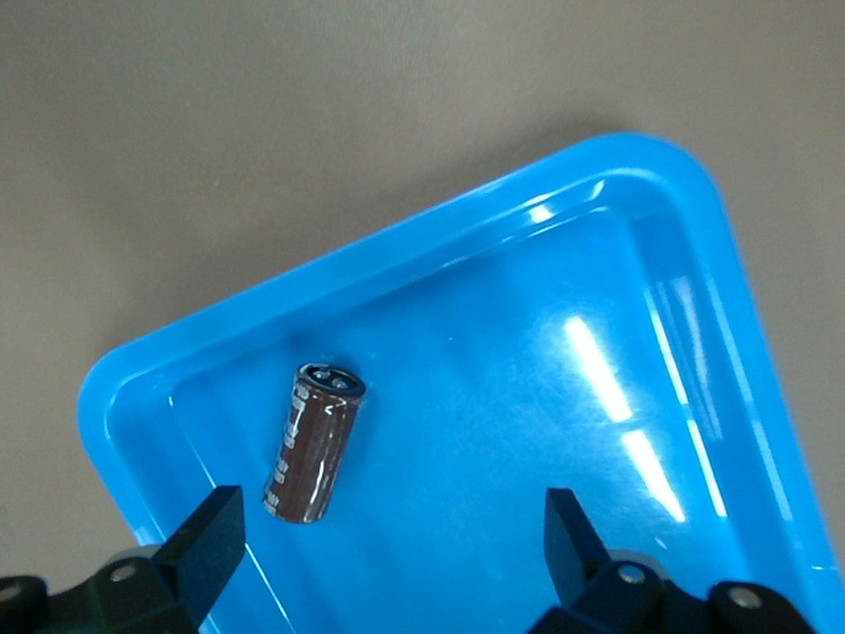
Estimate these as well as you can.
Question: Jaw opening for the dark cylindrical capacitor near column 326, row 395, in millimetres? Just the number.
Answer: 24

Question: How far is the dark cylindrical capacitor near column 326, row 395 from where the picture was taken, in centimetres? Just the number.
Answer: 19.7

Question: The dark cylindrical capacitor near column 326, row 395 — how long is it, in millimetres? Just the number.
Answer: 65

